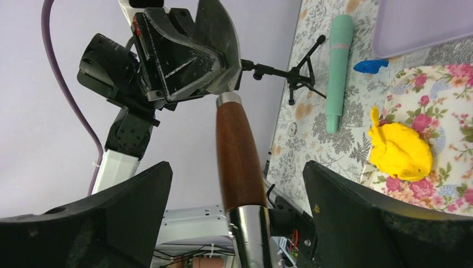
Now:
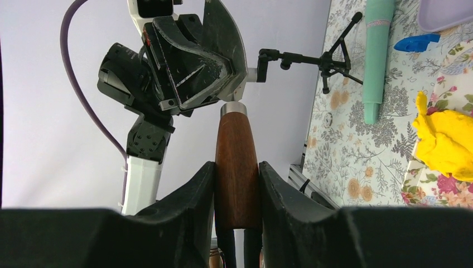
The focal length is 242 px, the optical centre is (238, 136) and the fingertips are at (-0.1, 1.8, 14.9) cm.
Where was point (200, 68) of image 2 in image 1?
[191, 61]
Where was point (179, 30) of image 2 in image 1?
[170, 22]
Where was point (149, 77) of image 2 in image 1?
[133, 70]
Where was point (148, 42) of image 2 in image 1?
[138, 31]
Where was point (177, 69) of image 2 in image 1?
[167, 61]
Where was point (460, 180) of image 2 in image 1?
[404, 179]
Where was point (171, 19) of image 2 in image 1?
[162, 11]
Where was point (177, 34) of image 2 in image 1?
[169, 26]
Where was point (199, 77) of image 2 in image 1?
[189, 70]
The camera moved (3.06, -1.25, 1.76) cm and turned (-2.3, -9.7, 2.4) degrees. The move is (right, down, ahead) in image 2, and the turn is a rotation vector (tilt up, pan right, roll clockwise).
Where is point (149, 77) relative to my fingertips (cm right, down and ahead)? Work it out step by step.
Same point in image 1: (133, 70)
Lens distortion: small
Corrected for the turn = (133, 70) rotated by (2.3, 9.7, -2.4) degrees = (175, 67)
Parallax in x = 175 − 149 = 26 px
Pixels from centre = 175 − 238 = -63 px
Depth = (focal length × move right − pixels from centre × move ahead) / parallax = (242 × 3.06 − (-63) × 1.76) / 26 = (740.52 − (-110.88)) / 26 = 851.4 / 26 = 32.7 cm
Right of the camera = (x − centre x) × depth / focal length = (149 − 238) × 32.7 / 242 = -12.0 cm
Down from the camera = (y − centre y) × depth / focal length = (77 − 136) × 32.7 / 242 = -8.0 cm
From the fingertips = (right, down, depth) − fingertips = (-12.0, -8.0, 32.7) − (-0.1, 1.8, 14.9) = (-11.9, -9.8, 17.8) cm
Between the fingers? no
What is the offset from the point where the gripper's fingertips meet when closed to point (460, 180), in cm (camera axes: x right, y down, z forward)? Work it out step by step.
Same point in image 1: (404, 179)
Lens distortion: small
Corrected for the turn = (404, 179) rotated by (2.3, 9.7, -2.4) degrees = (473, 166)
Parallax in y = 166 − 180 = -14 px
Pixels from centre = 166 − 136 = 30 px
Depth = (focal length × move down − pixels from centre × move ahead) / parallax = (242 × (-1.25) − 30 × 1.76) / (-14) = (-302.5 − 52.8) / (-14) = -355.3 / (-14) = 25.4 cm
Right of the camera ≈ 23.6 cm
Down from the camera ≈ 4.6 cm
From the fingertips = (right, down, depth) − fingertips = (23.6, 4.6, 25.4) − (-0.1, 1.8, 14.9) = (23.7, 2.8, 10.5) cm
Between the fingers? no
